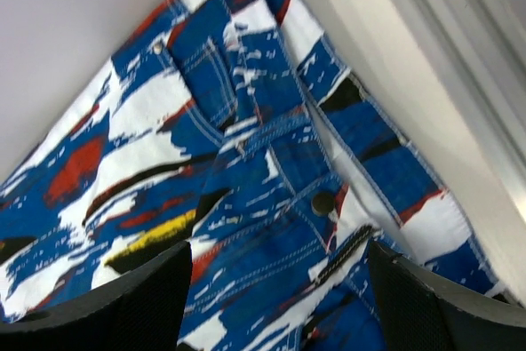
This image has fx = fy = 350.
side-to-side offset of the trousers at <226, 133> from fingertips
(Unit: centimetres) 4 cm left
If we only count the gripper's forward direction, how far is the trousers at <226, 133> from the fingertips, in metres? Approximately 0.14 m
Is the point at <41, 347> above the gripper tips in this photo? No
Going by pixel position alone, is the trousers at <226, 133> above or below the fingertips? Above
